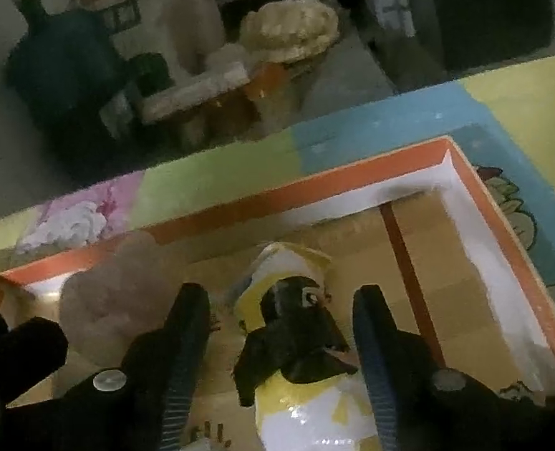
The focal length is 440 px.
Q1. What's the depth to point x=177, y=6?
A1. Approximately 114.1 cm.

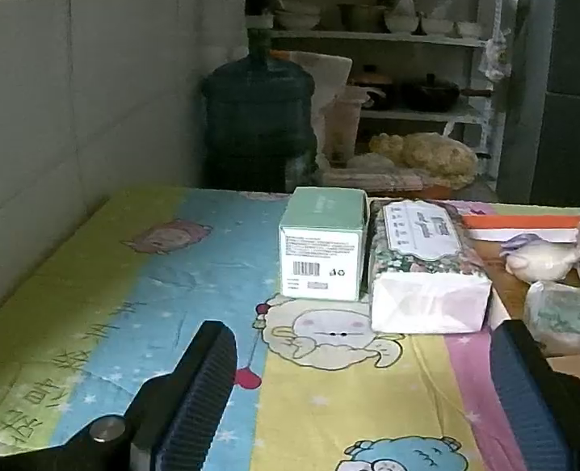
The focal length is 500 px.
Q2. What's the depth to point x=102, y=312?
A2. Approximately 39.2 cm.

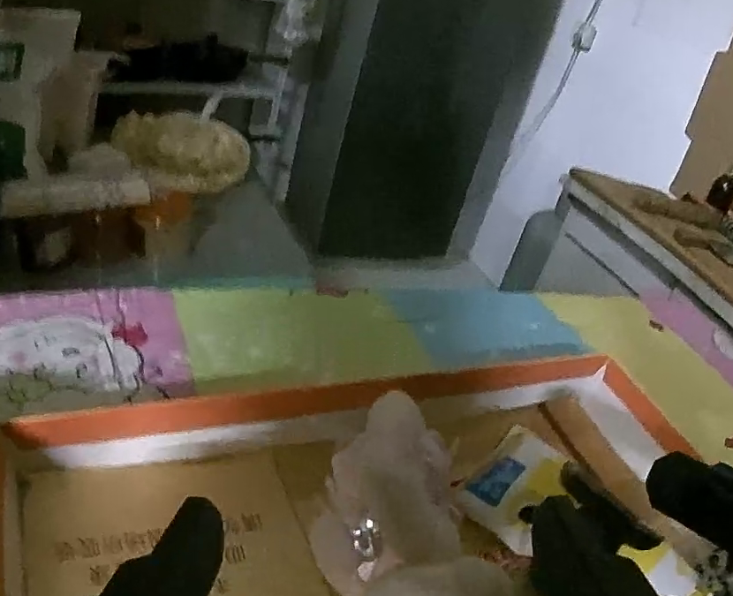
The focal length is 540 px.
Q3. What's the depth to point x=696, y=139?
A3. Approximately 133.0 cm.

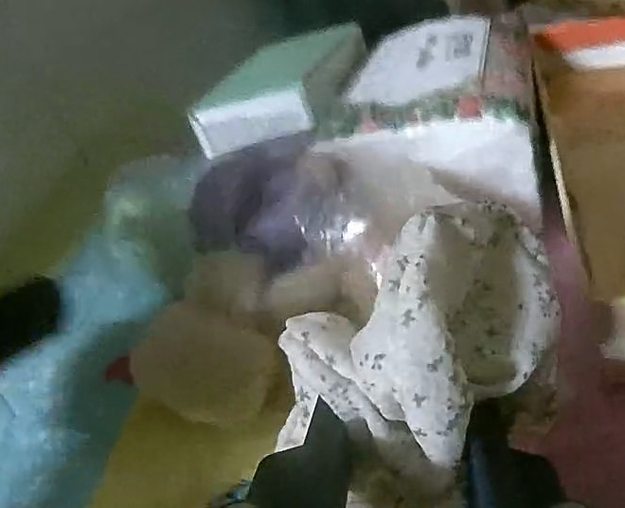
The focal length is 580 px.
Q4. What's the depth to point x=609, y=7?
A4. Approximately 101.0 cm.

